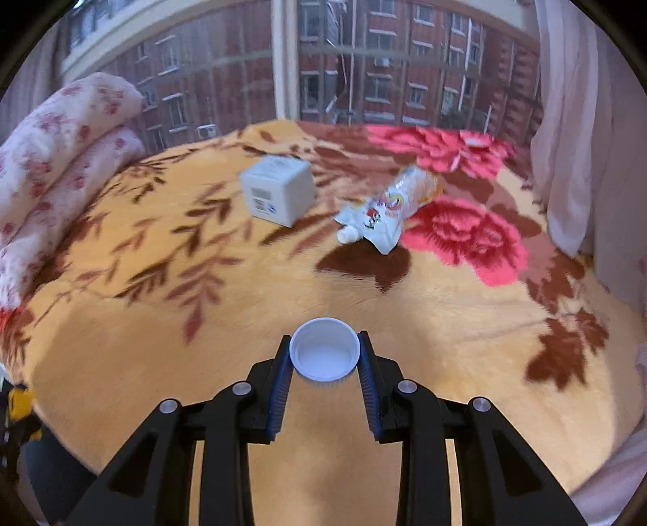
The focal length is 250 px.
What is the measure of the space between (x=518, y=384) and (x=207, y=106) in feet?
2.985

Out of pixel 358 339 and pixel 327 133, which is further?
pixel 327 133

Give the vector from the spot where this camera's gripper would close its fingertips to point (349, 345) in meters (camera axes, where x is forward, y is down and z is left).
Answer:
(-0.023, -0.008, -0.009)

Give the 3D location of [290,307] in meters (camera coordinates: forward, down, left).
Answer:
(0.225, 0.024, 0.033)

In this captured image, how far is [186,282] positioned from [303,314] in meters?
0.137

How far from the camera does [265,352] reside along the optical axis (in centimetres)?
17.9

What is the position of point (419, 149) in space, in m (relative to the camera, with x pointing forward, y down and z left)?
(0.454, -0.282, -0.200)

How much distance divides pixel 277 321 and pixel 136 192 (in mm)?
409

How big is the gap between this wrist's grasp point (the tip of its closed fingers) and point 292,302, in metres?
0.106

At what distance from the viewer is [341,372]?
3.93 inches

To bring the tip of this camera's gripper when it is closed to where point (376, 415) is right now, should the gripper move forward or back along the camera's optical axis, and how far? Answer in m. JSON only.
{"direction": "back", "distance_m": 0.061}

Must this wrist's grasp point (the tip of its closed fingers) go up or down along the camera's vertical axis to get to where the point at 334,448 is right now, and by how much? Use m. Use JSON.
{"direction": "down", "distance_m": 0.067}

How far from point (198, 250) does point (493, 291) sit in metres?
0.349

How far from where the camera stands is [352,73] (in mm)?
472

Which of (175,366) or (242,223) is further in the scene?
(242,223)

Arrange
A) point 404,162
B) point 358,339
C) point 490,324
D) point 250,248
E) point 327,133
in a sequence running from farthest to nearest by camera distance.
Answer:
point 327,133 > point 404,162 > point 250,248 > point 490,324 > point 358,339

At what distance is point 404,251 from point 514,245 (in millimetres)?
186

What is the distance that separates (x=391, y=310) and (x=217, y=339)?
15.5 cm

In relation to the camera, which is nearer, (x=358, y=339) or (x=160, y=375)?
(x=358, y=339)

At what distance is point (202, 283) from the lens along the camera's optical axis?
0.242 meters

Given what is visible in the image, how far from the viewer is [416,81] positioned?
1.553ft

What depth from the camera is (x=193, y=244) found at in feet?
0.892

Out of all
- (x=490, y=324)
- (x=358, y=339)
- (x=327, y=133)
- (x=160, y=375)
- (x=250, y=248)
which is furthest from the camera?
(x=327, y=133)

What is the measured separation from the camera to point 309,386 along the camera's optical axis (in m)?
0.159

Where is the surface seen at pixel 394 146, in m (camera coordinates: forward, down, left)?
(0.459, -0.286, -0.144)

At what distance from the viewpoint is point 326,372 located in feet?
0.332

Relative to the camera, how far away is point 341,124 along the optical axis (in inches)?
22.23
